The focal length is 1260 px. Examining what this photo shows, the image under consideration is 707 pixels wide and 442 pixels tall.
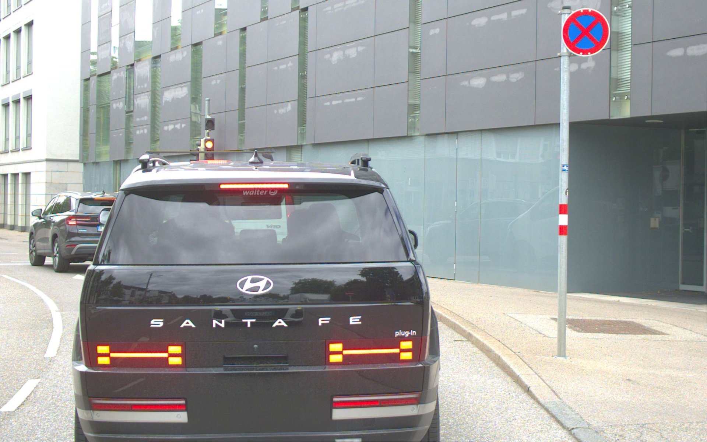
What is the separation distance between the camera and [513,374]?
1071 centimetres

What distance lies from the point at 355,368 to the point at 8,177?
6411 cm

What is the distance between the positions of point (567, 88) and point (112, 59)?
29.3 m

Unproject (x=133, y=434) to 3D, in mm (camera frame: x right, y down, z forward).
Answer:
(-992, 985, 5743)

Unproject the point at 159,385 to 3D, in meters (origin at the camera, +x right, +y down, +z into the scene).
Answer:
(-0.88, 0.77, 5.77)

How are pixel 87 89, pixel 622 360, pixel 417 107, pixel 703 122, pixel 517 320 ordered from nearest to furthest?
pixel 622 360 → pixel 517 320 → pixel 703 122 → pixel 417 107 → pixel 87 89

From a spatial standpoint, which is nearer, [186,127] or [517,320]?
[517,320]

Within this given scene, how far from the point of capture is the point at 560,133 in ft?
68.8

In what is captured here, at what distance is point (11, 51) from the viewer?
67154 mm

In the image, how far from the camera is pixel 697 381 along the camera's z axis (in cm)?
1023

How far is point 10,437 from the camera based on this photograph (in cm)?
815

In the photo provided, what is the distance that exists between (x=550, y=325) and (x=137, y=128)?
31382mm

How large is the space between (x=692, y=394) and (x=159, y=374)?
521cm

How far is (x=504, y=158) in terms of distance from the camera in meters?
22.5

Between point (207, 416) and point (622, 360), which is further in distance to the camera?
point (622, 360)

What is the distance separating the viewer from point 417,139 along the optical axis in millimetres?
25431

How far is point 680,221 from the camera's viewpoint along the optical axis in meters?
21.5

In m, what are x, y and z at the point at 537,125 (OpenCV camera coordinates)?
(3.13, -1.53, 21.25)

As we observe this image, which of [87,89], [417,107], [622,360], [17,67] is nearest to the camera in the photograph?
[622,360]

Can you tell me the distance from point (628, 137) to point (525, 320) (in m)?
7.33

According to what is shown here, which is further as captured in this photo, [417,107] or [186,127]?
[186,127]

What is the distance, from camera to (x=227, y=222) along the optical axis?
26.1 ft

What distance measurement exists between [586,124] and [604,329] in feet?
23.0
